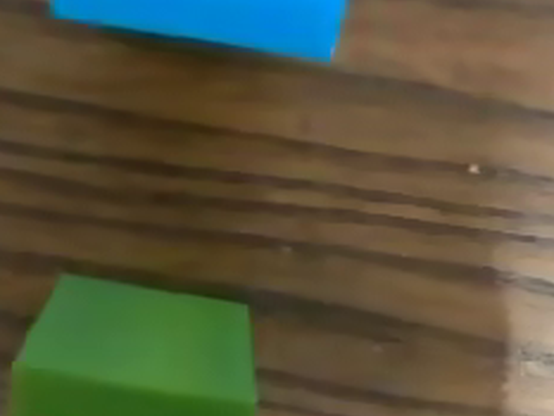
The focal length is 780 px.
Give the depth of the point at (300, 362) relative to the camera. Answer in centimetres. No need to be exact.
roughly 11 centimetres
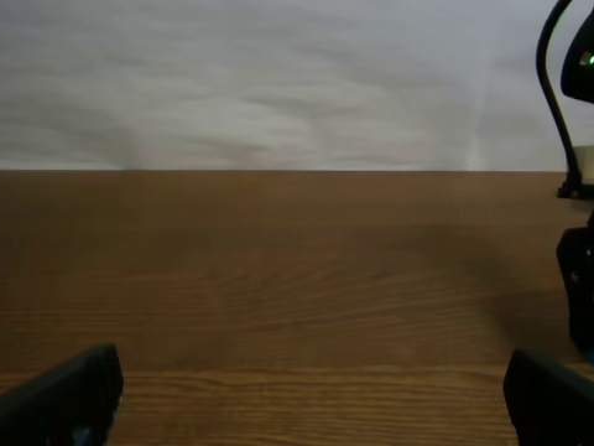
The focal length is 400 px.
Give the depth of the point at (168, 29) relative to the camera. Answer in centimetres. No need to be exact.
roughly 54 centimetres
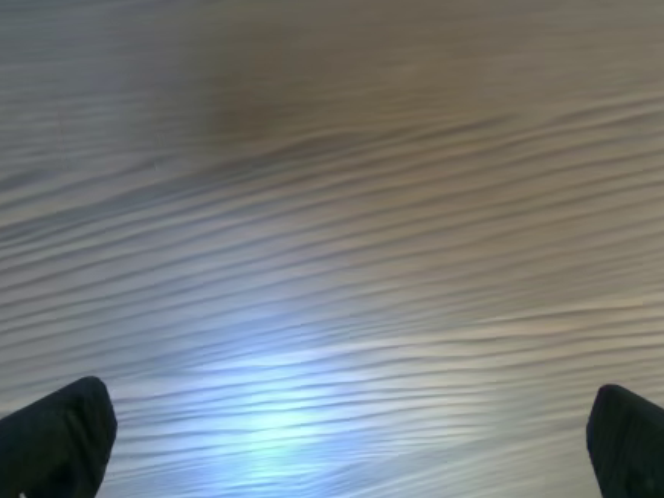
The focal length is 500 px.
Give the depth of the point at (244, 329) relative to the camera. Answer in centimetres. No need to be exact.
roughly 29 centimetres
